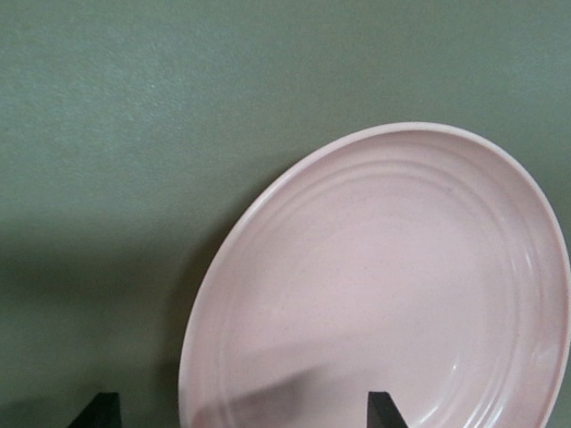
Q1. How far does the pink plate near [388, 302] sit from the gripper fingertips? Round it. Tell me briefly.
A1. Distance from the claw tips to the pink plate near [388, 302] is estimated at 8 cm.

